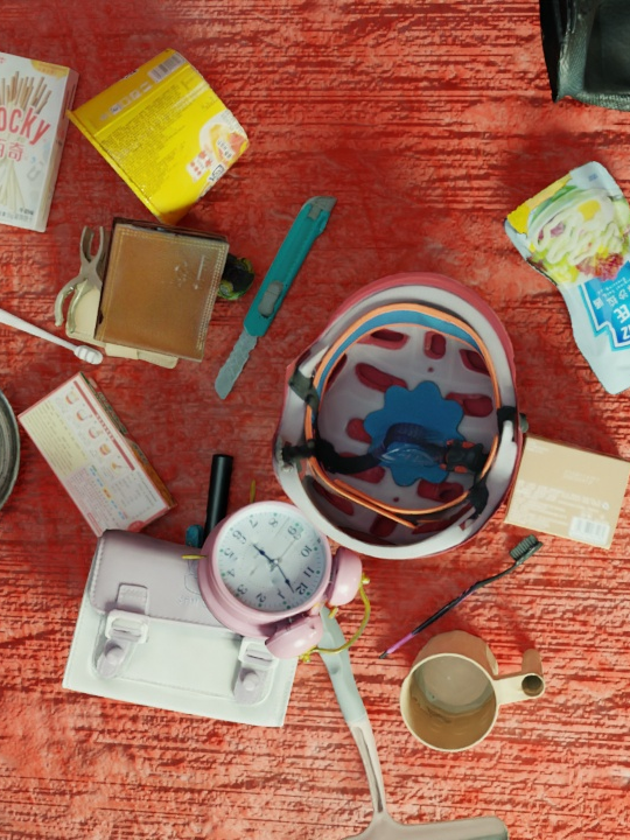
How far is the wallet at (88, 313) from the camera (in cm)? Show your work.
Edge pixels: (78, 282), (171, 369)
Actual size parallel to the image plane ≈ 12.1 cm
Size in pixels = √((171 − 78)² + (369 − 282)²) = 127 px
Focal length ≈ 1070 px
Distance from the camera = focal length × actual size ÷ size in pixels = 1070 × 12.1 ÷ 127 = 101.9 cm
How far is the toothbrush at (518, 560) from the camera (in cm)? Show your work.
Edge pixels: (386, 658), (537, 537)
Actual size parallel to the image plane ≈ 17.9 cm
Size in pixels = √((537 − 386)² + (658 − 537)²) = 193 px
Distance from the camera = focal length × actual size ÷ size in pixels = 1070 × 17.9 ÷ 193 = 99.2 cm
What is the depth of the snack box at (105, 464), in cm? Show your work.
Edge pixels: (50, 391), (143, 528)
Actual size parallel to the image plane ≈ 15.7 cm
Size in pixels = √((143 − 50)² + (528 − 391)²) = 166 px
Distance from the camera = focal length × actual size ÷ size in pixels = 1070 × 15.7 ÷ 166 = 101.2 cm
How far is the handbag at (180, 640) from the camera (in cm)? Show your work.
Edge pixels: (77, 612), (297, 664)
Actual size parallel to the image plane ≈ 20.2 cm
Size in pixels = √((297 − 77)² + (664 − 612)²) = 226 px
Distance from the camera = focal length × actual size ÷ size in pixels = 1070 × 20.2 ÷ 226 = 95.6 cm
